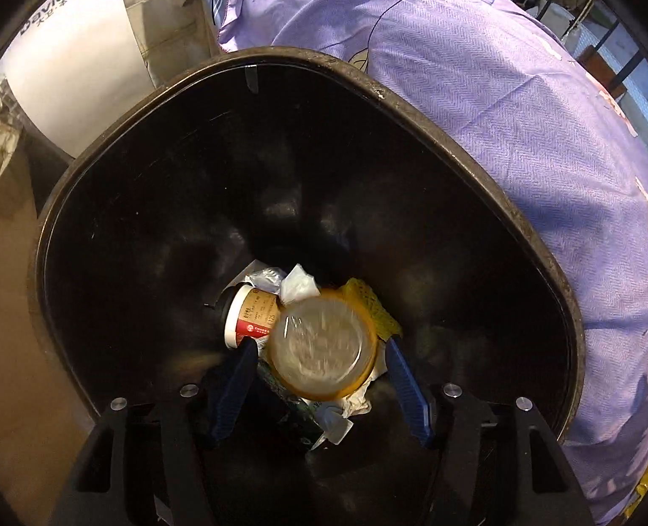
depth diff the point at x=232, y=106 - the black bin at x=407, y=106	1.2 inches
straight-line distance the point at x=219, y=299 to the black bin at x=407, y=106	10.7 inches
depth to the point at x=338, y=280	12.2 inches
the point at x=485, y=318 vs the point at x=219, y=299 nearer camera	the point at x=485, y=318
proximity winner the point at x=161, y=171 vs the point at x=200, y=201	the point at x=161, y=171
